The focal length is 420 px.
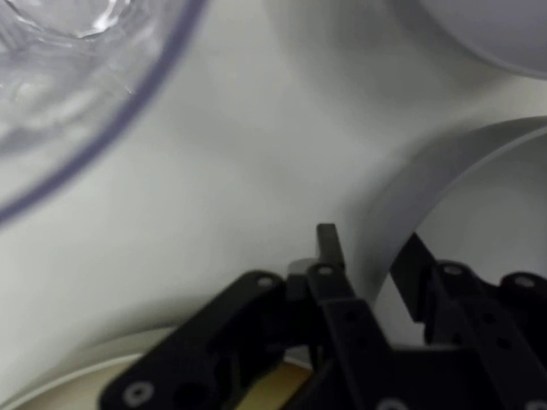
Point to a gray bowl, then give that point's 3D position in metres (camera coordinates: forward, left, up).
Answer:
(525, 216), at (0.235, -0.145, -0.006)

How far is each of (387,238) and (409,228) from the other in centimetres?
1.4

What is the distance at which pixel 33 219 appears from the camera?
19.3 cm

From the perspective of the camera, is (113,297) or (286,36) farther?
(113,297)

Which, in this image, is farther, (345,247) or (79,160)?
(345,247)

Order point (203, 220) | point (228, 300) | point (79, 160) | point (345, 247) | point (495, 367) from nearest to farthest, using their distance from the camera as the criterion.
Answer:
point (495, 367) → point (228, 300) → point (79, 160) → point (203, 220) → point (345, 247)

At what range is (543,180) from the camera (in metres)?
0.218

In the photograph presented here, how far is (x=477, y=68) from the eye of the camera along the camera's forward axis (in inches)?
8.12

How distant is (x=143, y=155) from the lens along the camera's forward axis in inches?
7.55

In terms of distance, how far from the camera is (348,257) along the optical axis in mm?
232

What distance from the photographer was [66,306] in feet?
0.694

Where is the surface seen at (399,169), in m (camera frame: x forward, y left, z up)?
(0.219, -0.067, 0.019)

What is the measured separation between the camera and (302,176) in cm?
21.0

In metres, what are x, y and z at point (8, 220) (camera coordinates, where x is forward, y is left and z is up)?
(0.191, 0.117, -0.007)

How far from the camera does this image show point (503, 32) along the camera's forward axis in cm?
19.2

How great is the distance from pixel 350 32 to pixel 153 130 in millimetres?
99

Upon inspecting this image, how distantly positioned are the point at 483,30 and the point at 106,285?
0.726ft

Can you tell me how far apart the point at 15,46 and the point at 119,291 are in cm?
11.7
